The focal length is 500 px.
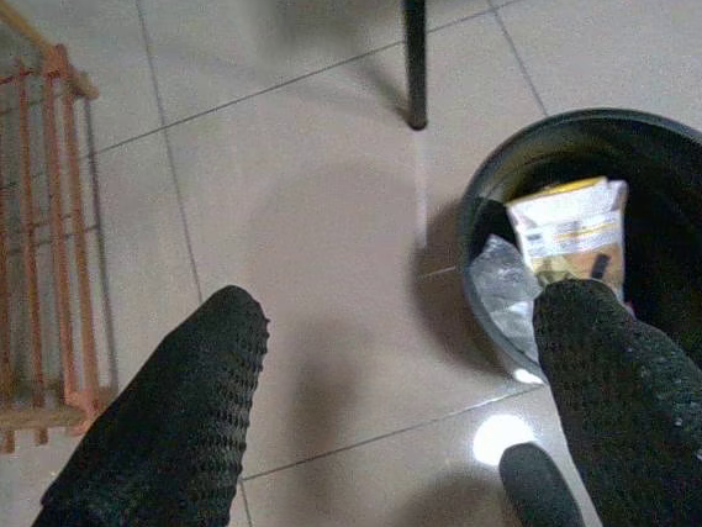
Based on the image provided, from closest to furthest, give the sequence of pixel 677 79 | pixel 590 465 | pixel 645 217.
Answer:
pixel 590 465
pixel 645 217
pixel 677 79

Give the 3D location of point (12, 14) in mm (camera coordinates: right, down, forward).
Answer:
(-460, -339, 688)

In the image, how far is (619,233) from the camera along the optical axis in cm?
51.4

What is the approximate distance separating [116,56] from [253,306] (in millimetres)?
923

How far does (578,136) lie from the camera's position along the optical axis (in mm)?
473

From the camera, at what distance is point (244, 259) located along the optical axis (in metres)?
0.731

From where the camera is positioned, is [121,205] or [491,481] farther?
[121,205]

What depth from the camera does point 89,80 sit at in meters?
0.833

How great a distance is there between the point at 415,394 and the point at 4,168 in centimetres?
75.9

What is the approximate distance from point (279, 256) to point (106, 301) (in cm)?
26.9

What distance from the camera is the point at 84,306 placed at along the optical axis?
705 mm

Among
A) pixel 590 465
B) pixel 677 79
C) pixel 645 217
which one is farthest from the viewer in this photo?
pixel 677 79

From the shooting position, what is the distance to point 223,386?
0.247 ft

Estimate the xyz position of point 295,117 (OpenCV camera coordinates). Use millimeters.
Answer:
(-86, -225, 777)

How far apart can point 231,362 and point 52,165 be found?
0.812 meters

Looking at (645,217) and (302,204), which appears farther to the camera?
(302,204)

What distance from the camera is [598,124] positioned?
453mm

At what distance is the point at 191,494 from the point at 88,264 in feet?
2.620

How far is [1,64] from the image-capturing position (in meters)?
0.893

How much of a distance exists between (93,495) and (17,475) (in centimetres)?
80.7

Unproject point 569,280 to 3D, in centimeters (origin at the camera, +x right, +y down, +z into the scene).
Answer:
(4.2, 0.3, 9.4)

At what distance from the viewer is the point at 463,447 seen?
61.8 cm

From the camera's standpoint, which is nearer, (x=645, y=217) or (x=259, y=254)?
(x=645, y=217)
